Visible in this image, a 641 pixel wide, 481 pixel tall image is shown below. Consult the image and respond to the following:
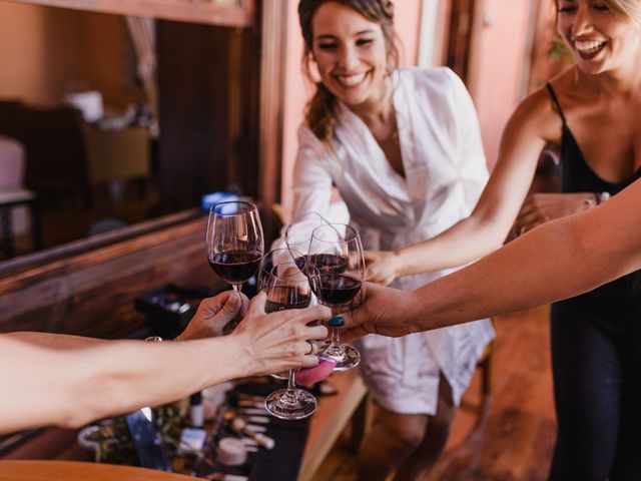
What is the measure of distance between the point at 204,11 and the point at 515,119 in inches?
43.1

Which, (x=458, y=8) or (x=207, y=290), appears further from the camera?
(x=458, y=8)

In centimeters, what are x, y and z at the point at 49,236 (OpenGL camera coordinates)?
(-212, 3, -498)

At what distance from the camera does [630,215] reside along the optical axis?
39.0 inches

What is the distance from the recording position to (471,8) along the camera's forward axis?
4.17 m

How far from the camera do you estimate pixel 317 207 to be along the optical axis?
1637 mm

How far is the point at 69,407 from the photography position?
71cm

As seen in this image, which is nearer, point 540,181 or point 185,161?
point 185,161

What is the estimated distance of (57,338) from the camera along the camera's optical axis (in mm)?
956

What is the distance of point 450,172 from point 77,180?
4.94 m

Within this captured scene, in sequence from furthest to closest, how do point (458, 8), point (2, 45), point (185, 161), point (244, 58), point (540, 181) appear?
point (2, 45), point (540, 181), point (458, 8), point (185, 161), point (244, 58)

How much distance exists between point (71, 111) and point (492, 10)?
3639 mm

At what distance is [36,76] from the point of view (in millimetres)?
7820

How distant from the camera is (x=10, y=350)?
68 cm

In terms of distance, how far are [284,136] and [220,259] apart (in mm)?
1586

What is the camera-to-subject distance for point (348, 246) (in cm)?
112

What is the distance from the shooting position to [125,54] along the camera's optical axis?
841cm

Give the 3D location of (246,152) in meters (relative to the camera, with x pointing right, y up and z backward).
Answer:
(-0.29, 0.34, -2.50)

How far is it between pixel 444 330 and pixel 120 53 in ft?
25.7

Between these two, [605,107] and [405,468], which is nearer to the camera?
[605,107]

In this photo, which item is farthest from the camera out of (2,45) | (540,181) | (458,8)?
(2,45)

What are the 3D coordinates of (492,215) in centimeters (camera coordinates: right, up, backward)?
(42, 6, -156)

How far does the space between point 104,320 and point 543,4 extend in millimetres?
5700
